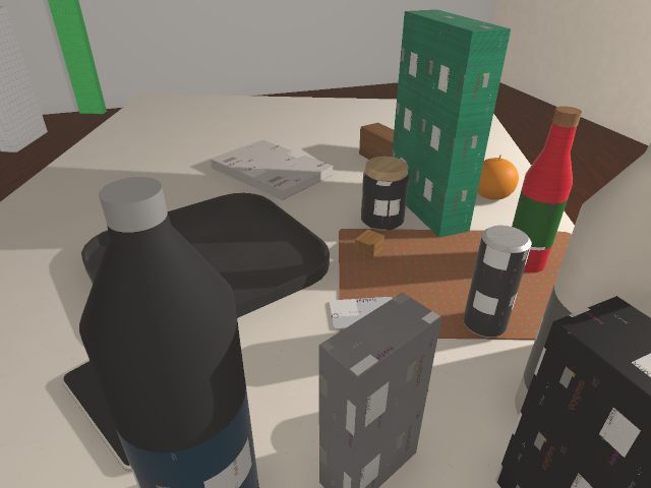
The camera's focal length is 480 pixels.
(1) Please report the distance between the lens and the bottle at (547, 189).
Solution: 62.4 centimetres
(2) The box at (374, 392) or the spot at (141, 411): which one is farther away from the camera?
Solution: The box at (374, 392)
(3) Tell me by how much the spot at (363, 214) is farther from the camera than the spot at (614, 373).
Solution: 50.1 centimetres
(4) hey which is further back, the spot at (94, 245) or the spot at (100, 139)
Solution: The spot at (100, 139)
